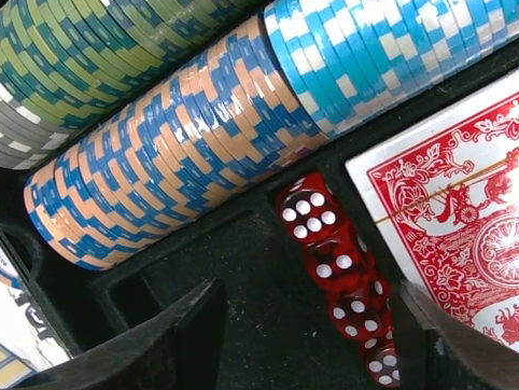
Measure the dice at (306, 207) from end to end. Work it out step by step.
True size ≈ 1.9 cm
Opposite edges: (293, 184), (325, 238)
Size in pixels = √((325 - 293)² + (238 - 184)²) = 63 px
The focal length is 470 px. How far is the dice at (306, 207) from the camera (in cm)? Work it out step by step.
Distance from the camera = focal length × true size / size in pixels = 470 × 1.9 / 63 = 14.2 cm
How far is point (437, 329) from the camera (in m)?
0.097
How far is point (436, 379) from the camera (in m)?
0.082
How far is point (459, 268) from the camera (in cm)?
13.8
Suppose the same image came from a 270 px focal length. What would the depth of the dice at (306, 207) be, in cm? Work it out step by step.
Distance from the camera = focal length × true size / size in pixels = 270 × 1.9 / 63 = 8.1 cm
